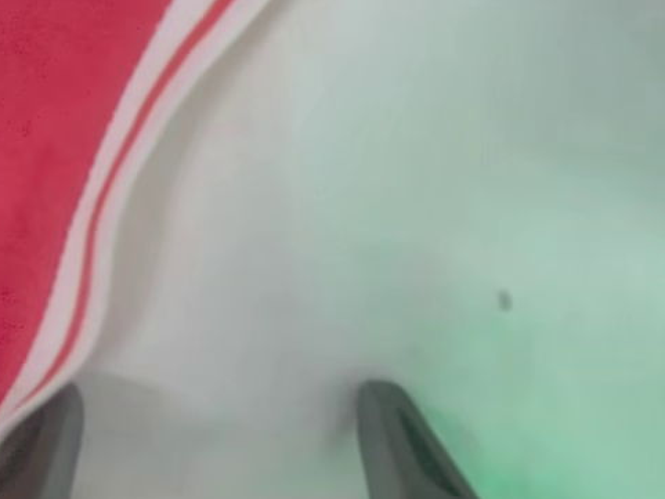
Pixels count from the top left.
**Question:** What is the distance between the spot at pixel x=372, y=155 and the spot at pixel x=643, y=221, measured point to point? Answer in cm.
**Answer:** 3.9 cm

**Question:** What is the distance between the spot at pixel x=531, y=295 and the spot at pixel x=49, y=245, measured point to point? Answer in cm.
**Answer:** 7.5 cm

**Question:** What is the distance between the spot at pixel x=144, y=97 and the spot at pixel x=527, y=242, measured point to point? Answer in cm.
**Answer:** 6.1 cm

**Question:** Please tell me the depth of the spot at pixel x=44, y=154 as seen from the camera. Answer in cm.
**Answer:** 10.5 cm

**Question:** What depth does the camera see the spot at pixel x=372, y=155 at? Answer in cm.
**Answer:** 10.5 cm

**Question:** Find the depth of the spot at pixel x=49, y=245. Answer in cm.
**Answer:** 10.5 cm

**Question:** Guess how far the spot at pixel x=531, y=295 is from the lens. Answer in cm.
**Answer:** 10.9 cm

